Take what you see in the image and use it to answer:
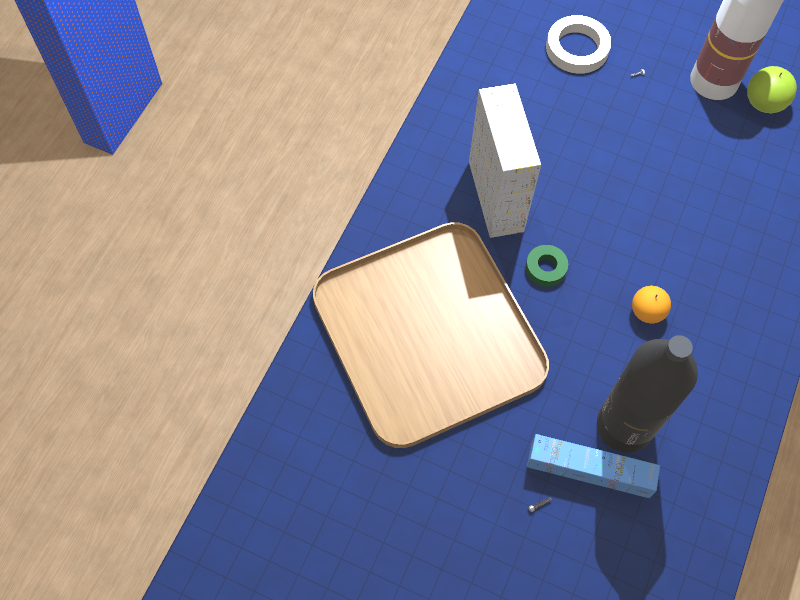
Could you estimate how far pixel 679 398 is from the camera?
4.165 feet

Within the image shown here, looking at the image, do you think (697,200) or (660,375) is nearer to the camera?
(660,375)

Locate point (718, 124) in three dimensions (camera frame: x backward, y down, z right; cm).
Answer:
(-174.2, -31.3, 56.8)

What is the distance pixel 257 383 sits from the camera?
2.308 metres

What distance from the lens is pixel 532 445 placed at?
1.450 meters

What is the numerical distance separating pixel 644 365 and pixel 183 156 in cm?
165.3

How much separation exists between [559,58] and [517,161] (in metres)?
0.406

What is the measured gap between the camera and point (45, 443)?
2.239 metres

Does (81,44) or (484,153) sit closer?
(484,153)

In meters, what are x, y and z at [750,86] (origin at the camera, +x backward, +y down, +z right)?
(-1.723, -0.377, 0.618)

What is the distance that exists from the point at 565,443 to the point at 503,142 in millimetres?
459

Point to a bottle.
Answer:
(647,393)

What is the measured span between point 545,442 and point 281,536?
0.409m

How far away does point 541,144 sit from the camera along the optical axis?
171.8 centimetres

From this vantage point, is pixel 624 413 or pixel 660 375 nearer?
pixel 660 375

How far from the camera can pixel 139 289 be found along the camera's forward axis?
2.410m

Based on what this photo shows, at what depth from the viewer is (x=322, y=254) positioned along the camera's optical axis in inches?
96.81

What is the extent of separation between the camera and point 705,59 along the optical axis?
1707 mm
